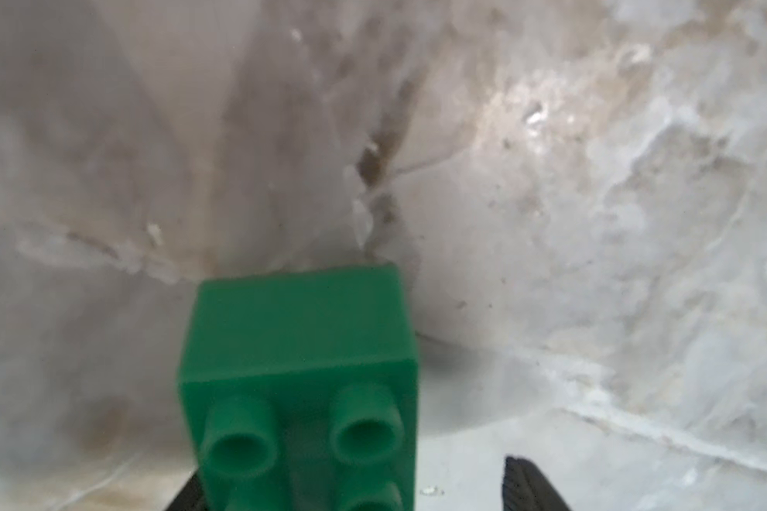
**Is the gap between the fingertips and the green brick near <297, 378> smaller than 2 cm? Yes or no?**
No.

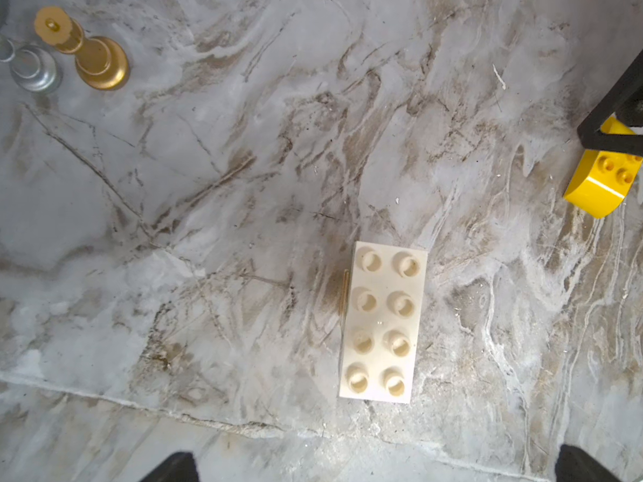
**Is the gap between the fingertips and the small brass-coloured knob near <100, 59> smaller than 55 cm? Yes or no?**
Yes.

